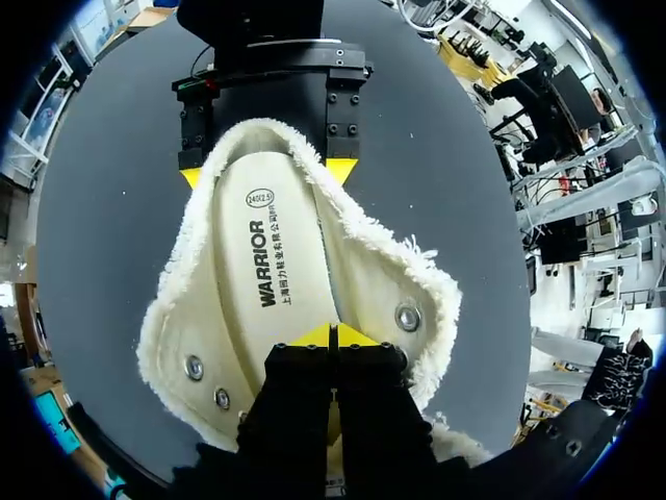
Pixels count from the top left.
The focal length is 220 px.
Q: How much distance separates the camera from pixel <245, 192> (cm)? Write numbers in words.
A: twelve centimetres
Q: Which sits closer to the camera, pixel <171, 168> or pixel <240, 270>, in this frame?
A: pixel <240, 270>
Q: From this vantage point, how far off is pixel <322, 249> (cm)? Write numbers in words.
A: thirteen centimetres
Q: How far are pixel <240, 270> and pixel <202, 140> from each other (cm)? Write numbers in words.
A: nine centimetres
